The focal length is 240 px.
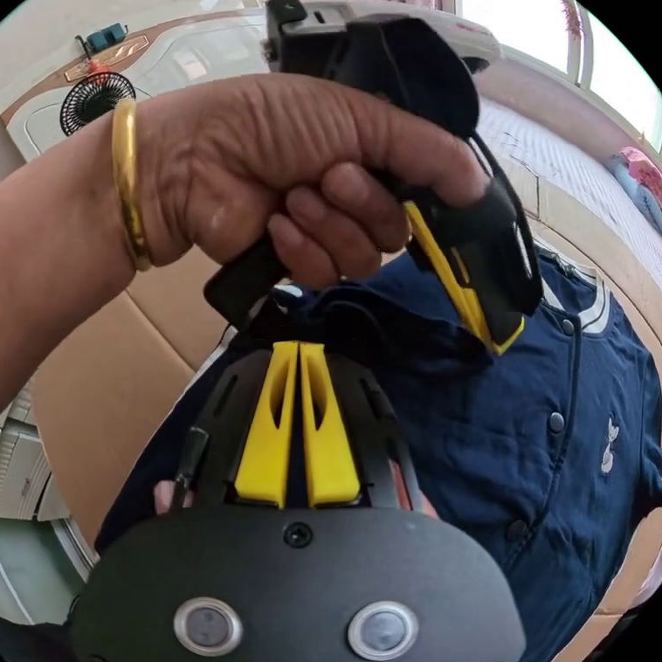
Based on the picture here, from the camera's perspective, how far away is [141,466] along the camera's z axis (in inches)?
8.95

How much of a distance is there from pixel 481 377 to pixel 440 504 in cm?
17.1

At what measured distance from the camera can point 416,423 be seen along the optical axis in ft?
0.914

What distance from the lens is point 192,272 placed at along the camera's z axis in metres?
0.422

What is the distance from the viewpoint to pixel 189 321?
366 millimetres

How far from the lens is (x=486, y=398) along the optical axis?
0.286 metres

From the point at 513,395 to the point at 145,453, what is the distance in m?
0.508

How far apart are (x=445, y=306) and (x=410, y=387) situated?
13.4 cm

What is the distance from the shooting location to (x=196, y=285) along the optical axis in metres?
0.404

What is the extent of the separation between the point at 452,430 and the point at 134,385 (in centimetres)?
47.8

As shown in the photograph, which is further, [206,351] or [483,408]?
[206,351]

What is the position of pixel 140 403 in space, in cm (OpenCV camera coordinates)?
(-29.8, 11.3, 29.8)

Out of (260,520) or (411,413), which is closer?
(260,520)

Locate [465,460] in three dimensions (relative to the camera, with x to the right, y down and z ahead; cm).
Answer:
(16.5, 14.9, 24.6)

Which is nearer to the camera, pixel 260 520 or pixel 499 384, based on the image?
pixel 260 520

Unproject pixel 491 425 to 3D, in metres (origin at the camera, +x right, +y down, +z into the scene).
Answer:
(0.211, 0.117, 0.268)

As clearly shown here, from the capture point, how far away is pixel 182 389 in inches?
12.23

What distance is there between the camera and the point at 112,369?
1.062 feet

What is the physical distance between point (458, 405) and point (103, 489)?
554 millimetres

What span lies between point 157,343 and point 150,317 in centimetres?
6.7

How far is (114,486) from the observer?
0.233 meters
